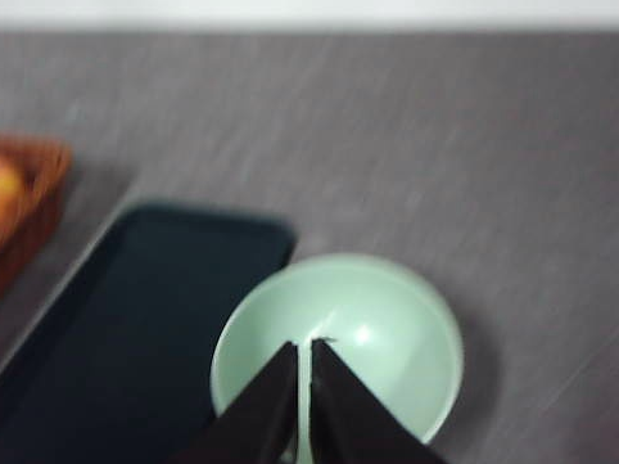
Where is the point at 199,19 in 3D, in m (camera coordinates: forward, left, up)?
(0.742, 0.141, 0.273)

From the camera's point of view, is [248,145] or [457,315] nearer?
[457,315]

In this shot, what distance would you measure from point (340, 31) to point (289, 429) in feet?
2.088

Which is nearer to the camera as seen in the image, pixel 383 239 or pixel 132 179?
pixel 383 239

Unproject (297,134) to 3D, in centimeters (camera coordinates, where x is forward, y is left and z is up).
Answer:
(55.0, 1.2, 9.3)

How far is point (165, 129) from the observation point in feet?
1.947

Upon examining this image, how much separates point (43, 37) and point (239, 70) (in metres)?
0.340

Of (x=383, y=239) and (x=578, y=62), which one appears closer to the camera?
(x=383, y=239)

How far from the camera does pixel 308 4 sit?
67.7 cm

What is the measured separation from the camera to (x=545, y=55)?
1.876 feet

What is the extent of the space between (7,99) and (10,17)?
0.753 feet

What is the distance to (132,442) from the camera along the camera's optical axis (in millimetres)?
363

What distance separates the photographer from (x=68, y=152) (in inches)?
19.23

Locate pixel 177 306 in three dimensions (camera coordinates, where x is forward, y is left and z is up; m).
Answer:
(0.430, 0.097, -0.055)

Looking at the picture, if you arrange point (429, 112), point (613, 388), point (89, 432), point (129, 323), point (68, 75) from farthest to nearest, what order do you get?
point (68, 75) → point (429, 112) → point (129, 323) → point (89, 432) → point (613, 388)

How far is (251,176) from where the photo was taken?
52.0cm

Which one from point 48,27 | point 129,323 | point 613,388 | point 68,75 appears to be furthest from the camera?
point 48,27

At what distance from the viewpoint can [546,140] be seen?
488mm

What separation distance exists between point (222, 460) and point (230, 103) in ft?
1.833

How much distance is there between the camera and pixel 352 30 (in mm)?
671

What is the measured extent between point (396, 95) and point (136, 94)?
11.51 inches

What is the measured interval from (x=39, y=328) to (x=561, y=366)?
0.363m

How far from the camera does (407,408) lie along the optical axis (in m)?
0.340
